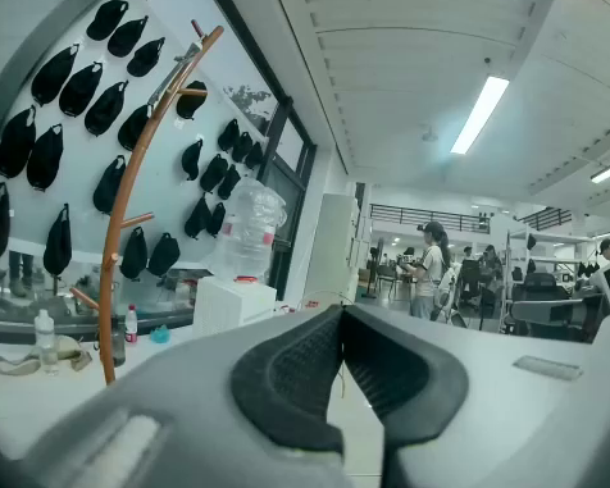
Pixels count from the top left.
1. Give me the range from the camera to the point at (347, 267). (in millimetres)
About 2600 mm
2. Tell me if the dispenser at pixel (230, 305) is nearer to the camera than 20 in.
No
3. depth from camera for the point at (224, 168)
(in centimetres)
About 131.1 cm
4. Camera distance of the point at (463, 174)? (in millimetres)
About 2698 mm
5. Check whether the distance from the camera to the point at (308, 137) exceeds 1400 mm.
Yes
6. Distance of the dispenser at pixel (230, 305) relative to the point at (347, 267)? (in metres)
About 1.986 m
